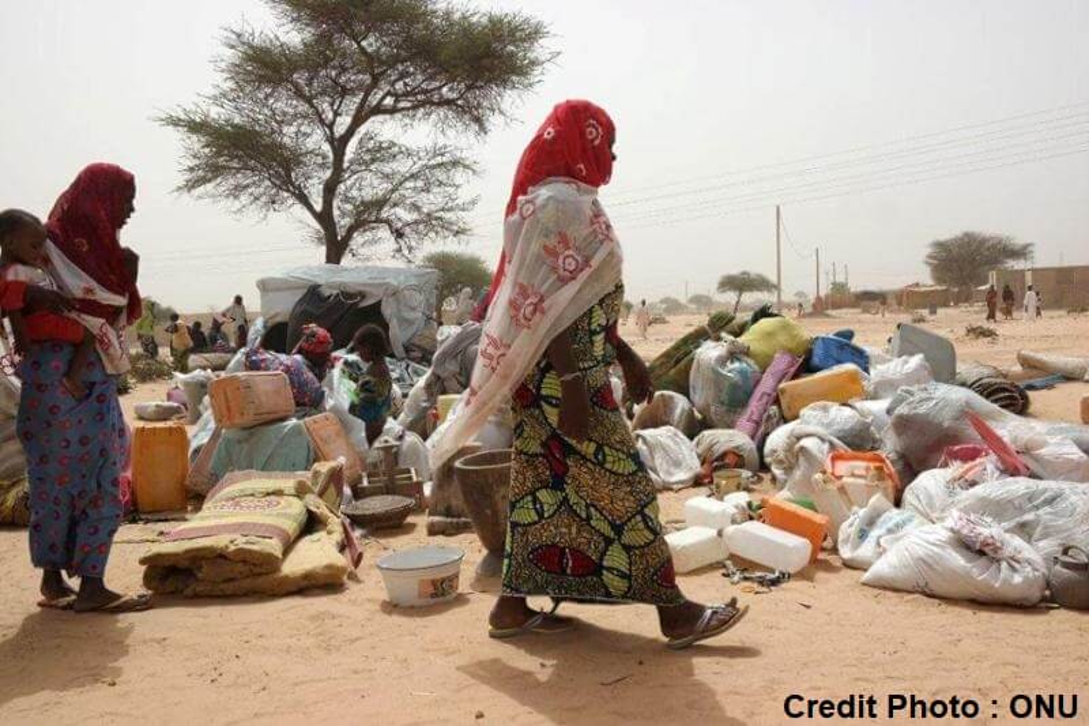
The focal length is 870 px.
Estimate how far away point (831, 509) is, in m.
4.34
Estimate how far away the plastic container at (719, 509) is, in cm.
440.2
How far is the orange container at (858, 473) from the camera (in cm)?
448.8
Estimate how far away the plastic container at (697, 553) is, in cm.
394.2
